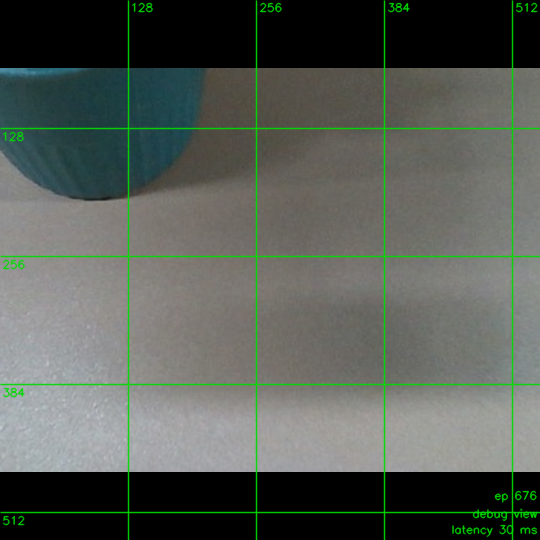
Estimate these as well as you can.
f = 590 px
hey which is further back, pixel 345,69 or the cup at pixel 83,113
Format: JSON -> {"value": "pixel 345,69"}
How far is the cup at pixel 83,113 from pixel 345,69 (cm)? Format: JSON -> {"value_cm": 12.4}
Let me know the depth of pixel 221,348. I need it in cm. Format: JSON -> {"value_cm": 19.7}
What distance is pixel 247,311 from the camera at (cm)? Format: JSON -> {"value_cm": 20.0}
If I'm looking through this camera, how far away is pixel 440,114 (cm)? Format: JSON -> {"value_cm": 22.4}
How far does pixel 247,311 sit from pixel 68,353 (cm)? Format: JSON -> {"value_cm": 6.1}
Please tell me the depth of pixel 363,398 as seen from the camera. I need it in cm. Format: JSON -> {"value_cm": 20.1}
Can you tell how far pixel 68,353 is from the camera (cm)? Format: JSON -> {"value_cm": 18.9}
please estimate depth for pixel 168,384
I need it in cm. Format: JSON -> {"value_cm": 19.2}
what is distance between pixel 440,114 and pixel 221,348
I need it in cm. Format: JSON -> {"value_cm": 11.8}
